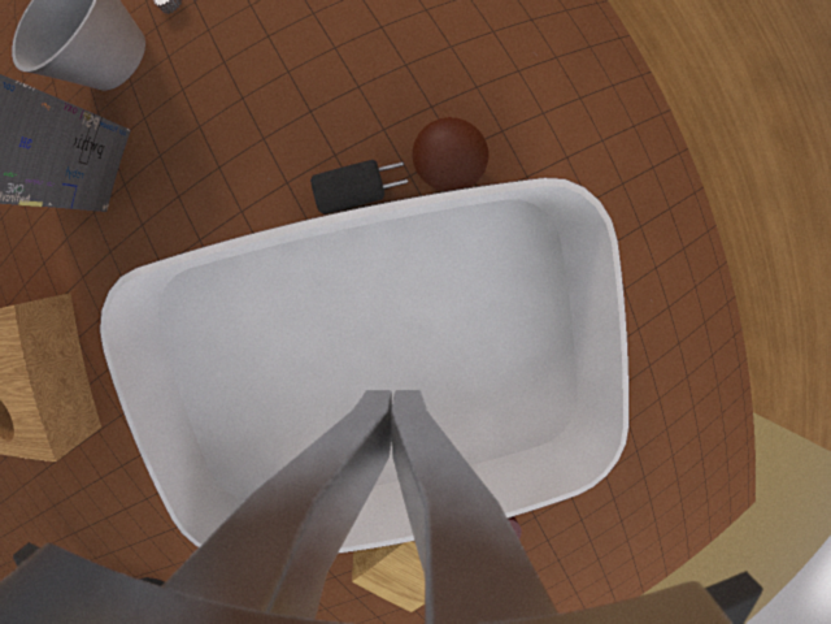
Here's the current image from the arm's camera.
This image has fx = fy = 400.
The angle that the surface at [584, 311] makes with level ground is 90°.
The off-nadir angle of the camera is 11°.
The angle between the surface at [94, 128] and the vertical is 0°.
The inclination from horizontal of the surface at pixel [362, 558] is 90°.
